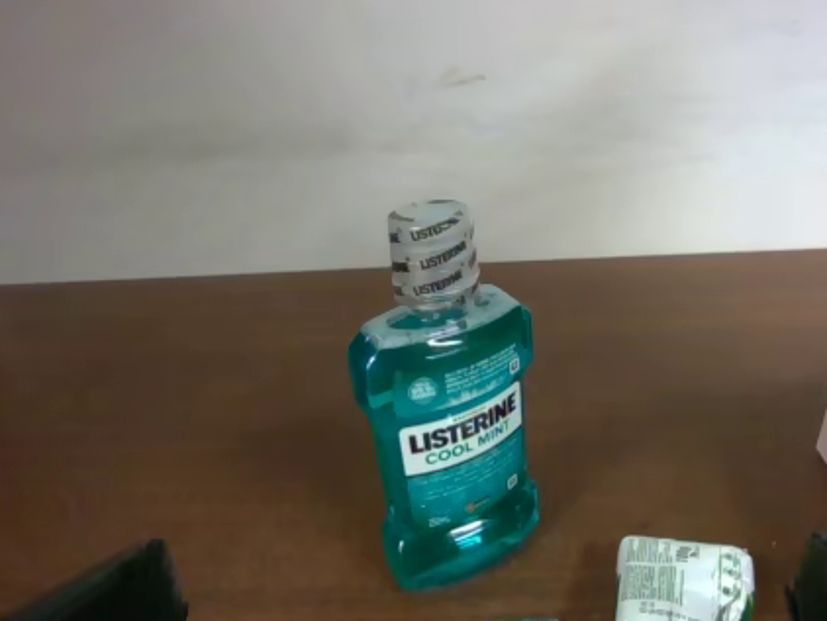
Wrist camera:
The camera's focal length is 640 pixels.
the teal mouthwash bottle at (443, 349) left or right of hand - Left.
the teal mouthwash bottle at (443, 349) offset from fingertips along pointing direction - 0.14 m.
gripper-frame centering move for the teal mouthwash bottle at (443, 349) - 0.02 m left and 0.03 m down.
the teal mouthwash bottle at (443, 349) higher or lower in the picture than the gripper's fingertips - Higher.
